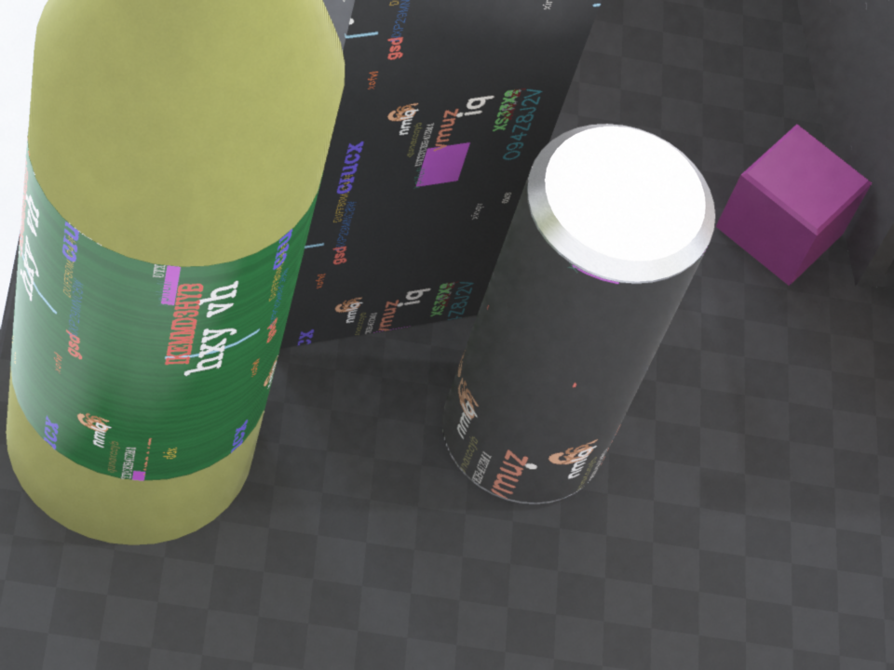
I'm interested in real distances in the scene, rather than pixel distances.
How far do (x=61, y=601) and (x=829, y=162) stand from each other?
29.7 cm

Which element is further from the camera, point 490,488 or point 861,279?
point 861,279

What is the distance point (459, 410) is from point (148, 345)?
139 millimetres

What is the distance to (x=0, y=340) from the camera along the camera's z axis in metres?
0.754

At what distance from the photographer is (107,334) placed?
2.064ft

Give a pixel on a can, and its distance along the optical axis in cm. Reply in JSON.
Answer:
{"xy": [575, 310], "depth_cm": 66.3}

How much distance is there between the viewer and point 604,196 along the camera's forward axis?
65.7cm

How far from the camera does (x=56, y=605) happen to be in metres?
0.708

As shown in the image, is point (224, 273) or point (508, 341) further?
point (508, 341)

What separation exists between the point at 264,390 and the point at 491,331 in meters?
0.068

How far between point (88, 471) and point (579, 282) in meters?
0.153

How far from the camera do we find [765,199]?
2.633 ft

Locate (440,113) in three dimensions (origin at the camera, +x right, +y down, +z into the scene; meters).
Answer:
(-0.002, -0.063, 0.683)

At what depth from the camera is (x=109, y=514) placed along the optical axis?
70.7 centimetres

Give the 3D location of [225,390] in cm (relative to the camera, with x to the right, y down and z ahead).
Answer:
(-6.1, 1.5, 66.1)

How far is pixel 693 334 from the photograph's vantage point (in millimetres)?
804

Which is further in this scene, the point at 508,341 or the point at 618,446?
the point at 618,446

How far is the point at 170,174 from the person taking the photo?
56.8 centimetres
